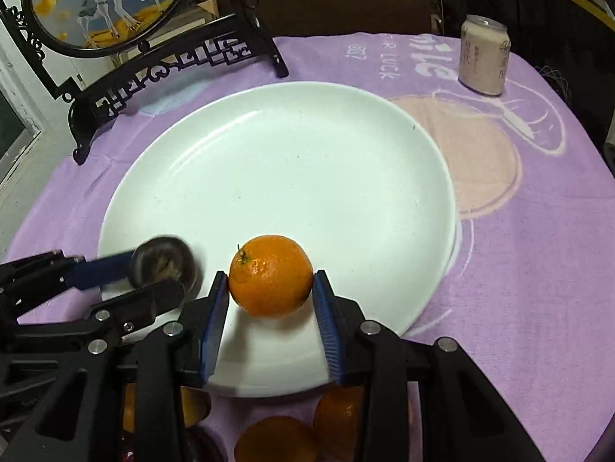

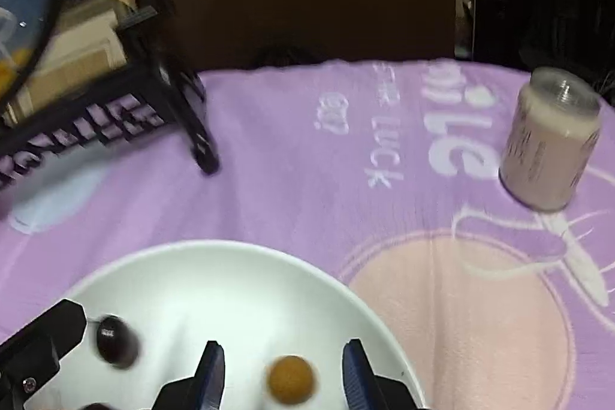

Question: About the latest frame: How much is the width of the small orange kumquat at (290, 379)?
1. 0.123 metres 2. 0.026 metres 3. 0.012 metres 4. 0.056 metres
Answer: 2

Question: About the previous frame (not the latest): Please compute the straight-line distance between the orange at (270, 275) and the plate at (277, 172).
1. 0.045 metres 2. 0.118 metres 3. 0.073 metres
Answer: 2

